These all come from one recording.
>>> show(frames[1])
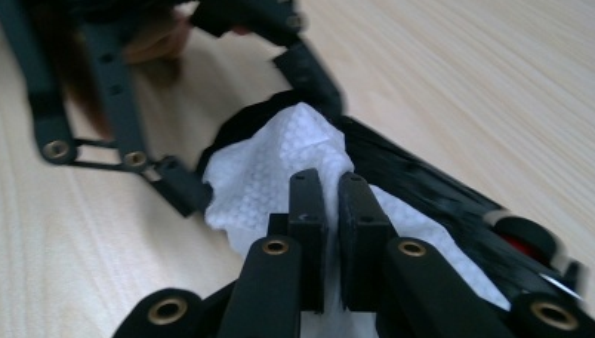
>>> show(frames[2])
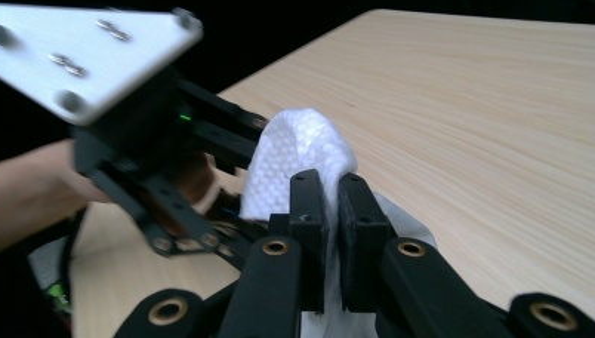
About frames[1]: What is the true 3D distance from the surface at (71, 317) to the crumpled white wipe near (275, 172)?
Roughly 3.9 in
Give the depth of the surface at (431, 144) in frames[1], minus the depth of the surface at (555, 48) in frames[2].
-6.7 in
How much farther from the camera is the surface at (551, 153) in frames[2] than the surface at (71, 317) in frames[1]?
5.1 in
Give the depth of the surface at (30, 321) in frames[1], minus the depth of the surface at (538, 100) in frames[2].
-7.0 in
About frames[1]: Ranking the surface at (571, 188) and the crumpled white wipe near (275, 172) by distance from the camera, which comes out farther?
The surface at (571, 188)
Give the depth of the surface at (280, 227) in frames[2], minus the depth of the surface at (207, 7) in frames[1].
-1.6 in
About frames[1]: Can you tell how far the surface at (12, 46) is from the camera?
Roughly 3.6 in
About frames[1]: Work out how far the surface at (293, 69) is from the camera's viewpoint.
Roughly 5.6 in
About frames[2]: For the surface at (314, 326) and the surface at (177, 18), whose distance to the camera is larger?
The surface at (177, 18)
